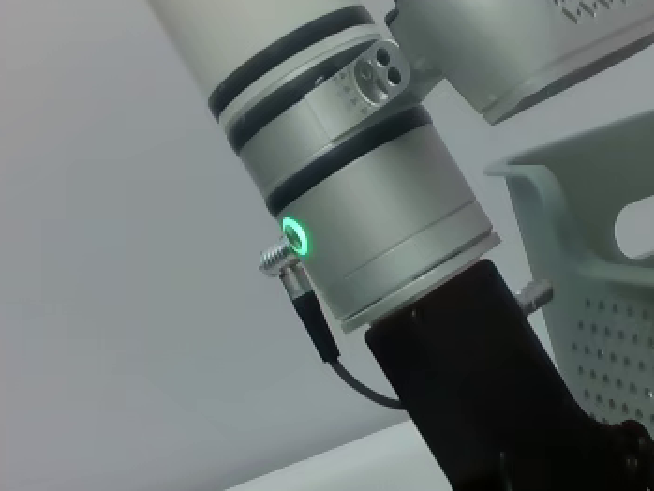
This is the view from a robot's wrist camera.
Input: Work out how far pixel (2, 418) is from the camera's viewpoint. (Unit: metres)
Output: 0.756 m
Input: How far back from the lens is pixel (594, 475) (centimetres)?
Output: 33.7 cm
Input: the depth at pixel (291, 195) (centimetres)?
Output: 34.9 cm
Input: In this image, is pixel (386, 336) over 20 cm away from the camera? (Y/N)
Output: Y
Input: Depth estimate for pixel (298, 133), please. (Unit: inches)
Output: 13.4 in
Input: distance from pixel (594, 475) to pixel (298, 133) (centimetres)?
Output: 13.6 cm
